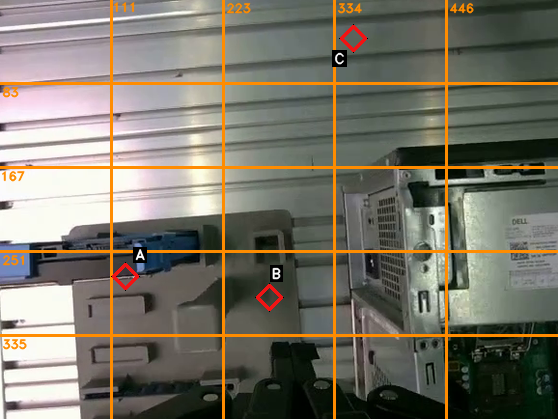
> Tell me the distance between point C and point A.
That's roughly 31.8 cm.
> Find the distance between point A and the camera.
21.6 cm from the camera.
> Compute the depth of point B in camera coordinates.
It's roughly 36.7 cm from the lens.
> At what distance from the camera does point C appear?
Looks like 38.9 cm.
